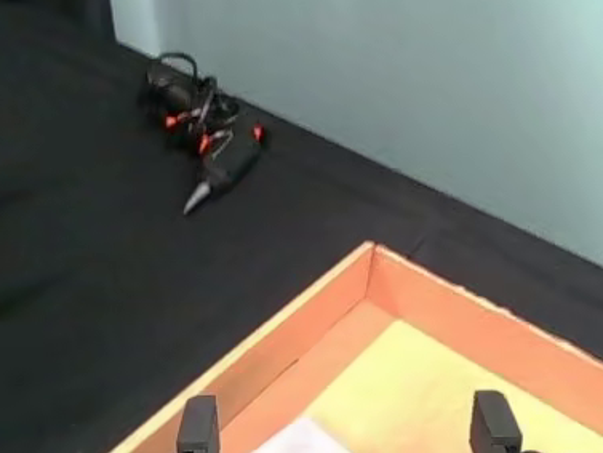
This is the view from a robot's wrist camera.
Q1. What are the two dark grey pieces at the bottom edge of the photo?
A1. They look like the fingers of the gripper.

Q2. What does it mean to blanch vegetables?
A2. Boil them briefly, then cool them quickly

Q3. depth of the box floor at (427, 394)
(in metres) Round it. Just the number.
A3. 0.32

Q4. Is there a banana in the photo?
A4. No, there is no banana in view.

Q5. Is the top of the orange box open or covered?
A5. The top of the orange box is open.

